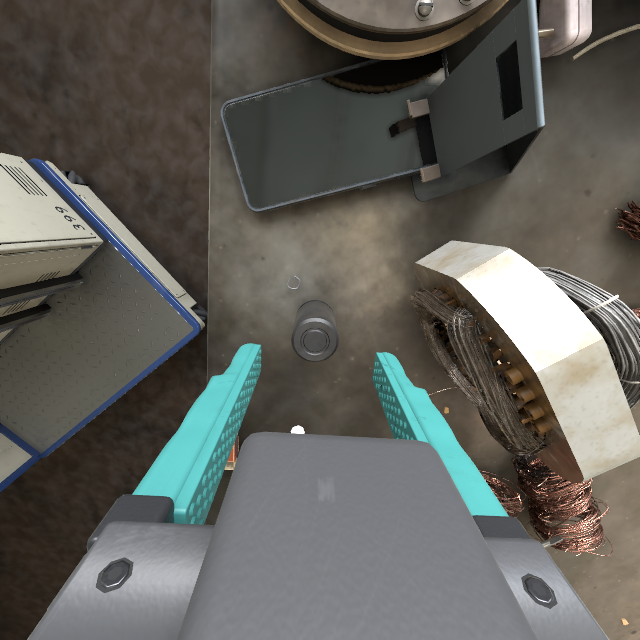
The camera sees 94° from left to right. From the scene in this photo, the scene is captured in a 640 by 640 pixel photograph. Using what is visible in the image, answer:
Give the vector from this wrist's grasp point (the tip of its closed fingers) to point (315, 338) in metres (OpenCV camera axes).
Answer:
(-0.002, -0.010, 0.051)

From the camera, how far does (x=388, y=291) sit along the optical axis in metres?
0.265

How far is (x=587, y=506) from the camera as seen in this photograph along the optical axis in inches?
11.50

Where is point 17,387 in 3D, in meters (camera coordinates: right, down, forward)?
(-0.954, 0.213, 0.946)

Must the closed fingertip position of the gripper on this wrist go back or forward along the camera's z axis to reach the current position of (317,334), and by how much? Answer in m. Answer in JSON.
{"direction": "forward", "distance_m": 0.050}

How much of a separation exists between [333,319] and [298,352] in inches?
1.57

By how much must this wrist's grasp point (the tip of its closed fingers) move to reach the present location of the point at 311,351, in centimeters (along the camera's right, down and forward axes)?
(-0.5, 0.0, 5.5)

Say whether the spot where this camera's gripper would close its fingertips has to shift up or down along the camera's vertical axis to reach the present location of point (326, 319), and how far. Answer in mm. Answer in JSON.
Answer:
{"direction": "up", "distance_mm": 24}

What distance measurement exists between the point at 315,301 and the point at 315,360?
0.194 feet

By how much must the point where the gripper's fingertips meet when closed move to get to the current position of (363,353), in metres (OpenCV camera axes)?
(0.042, 0.008, 0.116)

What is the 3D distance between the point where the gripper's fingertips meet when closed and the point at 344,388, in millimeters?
137

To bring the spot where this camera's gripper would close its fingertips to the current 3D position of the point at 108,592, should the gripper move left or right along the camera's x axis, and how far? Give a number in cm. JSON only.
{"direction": "left", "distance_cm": 3.0}

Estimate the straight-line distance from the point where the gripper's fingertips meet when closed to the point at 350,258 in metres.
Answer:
0.120

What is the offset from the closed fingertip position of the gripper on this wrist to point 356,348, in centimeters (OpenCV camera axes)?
(3.5, 0.3, 11.4)

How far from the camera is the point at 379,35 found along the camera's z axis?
0.571 feet

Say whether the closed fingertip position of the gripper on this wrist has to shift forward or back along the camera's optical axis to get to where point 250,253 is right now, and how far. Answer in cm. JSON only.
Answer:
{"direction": "forward", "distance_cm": 8.6}

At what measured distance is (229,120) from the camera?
0.215 m

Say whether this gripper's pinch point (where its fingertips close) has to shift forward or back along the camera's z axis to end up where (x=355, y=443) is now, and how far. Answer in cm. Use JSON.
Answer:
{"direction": "back", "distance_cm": 12.0}

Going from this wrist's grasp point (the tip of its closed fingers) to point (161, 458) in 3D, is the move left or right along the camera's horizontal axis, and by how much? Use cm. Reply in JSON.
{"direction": "left", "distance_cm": 4.2}

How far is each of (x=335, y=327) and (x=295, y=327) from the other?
0.030 metres
